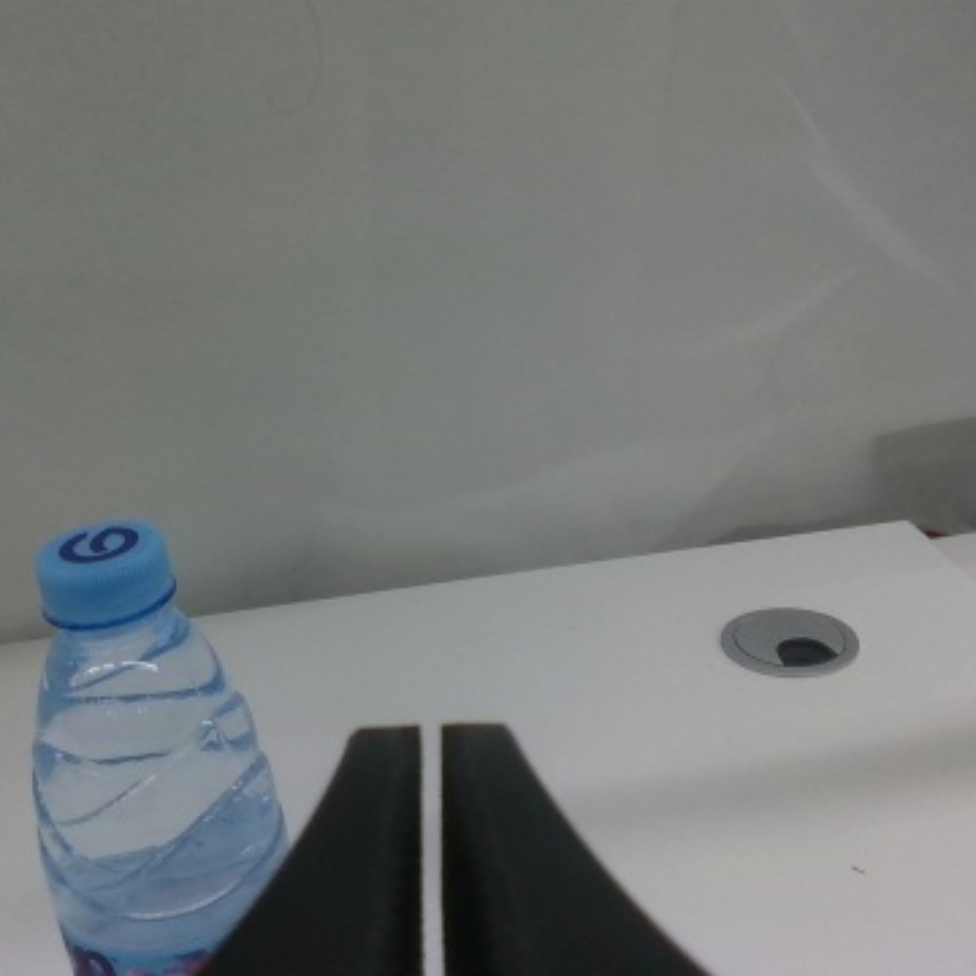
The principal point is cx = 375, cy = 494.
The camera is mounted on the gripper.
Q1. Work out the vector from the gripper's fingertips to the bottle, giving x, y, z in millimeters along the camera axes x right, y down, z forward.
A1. (-58, 44, 169)

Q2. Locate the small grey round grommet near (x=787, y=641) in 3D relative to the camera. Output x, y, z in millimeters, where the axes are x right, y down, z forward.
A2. (179, 64, 533)

